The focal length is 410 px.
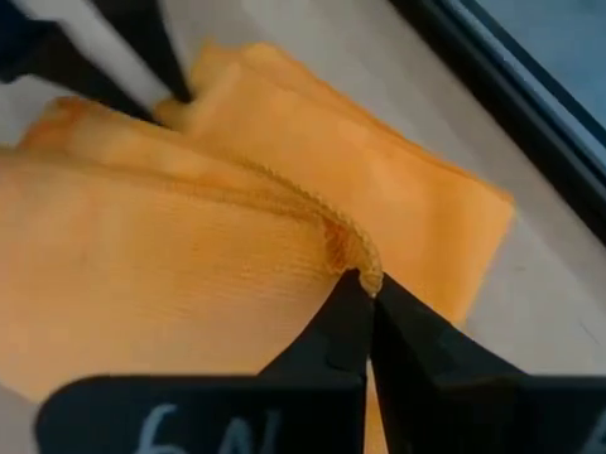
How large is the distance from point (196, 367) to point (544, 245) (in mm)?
179

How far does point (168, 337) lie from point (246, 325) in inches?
1.24

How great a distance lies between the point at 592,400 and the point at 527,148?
0.763 ft

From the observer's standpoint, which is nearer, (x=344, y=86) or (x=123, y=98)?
(x=123, y=98)

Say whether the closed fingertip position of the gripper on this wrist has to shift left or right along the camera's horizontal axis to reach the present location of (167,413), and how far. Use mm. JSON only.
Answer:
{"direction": "left", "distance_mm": 30}

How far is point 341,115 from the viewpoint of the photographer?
0.23 m

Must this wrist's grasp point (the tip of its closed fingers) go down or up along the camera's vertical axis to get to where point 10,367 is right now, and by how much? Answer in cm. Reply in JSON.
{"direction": "down", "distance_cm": 3.5}

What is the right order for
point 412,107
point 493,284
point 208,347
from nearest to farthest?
1. point 208,347
2. point 493,284
3. point 412,107

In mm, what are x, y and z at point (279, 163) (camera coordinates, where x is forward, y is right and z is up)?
(215, -12, 33)

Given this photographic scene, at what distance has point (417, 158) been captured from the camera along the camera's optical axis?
217mm

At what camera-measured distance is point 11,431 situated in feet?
0.51

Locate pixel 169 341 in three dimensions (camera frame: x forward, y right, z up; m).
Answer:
(0.165, -0.052, -0.045)

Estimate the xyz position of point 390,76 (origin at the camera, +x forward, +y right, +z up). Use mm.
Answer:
(248, 54, 92)

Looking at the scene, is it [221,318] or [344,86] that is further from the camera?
[344,86]

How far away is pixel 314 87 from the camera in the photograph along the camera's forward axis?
0.23 meters

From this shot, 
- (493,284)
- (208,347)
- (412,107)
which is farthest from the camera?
(412,107)

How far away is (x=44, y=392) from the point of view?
0.16 m

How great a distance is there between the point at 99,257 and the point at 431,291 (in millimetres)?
146

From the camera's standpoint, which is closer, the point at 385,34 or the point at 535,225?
the point at 535,225

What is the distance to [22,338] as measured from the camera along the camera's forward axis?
16.6 centimetres

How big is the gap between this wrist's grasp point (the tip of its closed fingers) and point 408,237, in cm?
9.8

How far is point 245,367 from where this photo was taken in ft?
0.53

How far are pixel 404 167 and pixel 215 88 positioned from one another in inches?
4.44

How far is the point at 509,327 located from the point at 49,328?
0.20 meters

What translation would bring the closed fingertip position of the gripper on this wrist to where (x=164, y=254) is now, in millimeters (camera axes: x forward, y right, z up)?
(64, -74, 8)

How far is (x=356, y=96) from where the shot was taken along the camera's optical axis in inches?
9.40

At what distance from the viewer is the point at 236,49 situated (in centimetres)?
24.4
